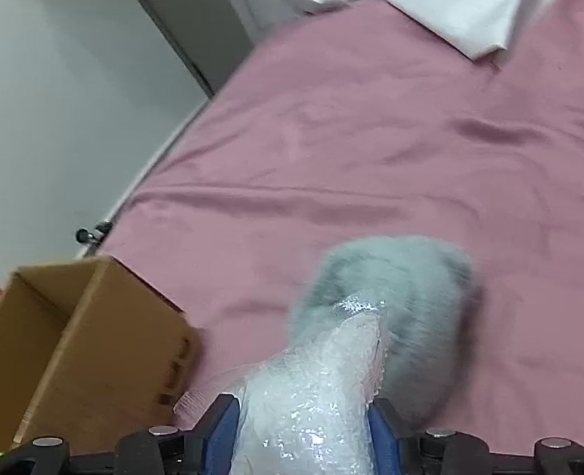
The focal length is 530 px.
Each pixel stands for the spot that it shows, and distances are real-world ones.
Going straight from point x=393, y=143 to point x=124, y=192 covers 128 cm.
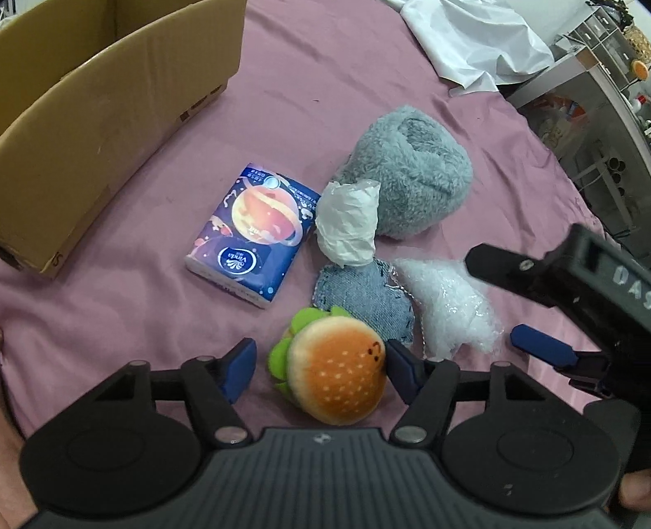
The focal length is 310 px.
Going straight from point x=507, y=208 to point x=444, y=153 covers 16 cm.
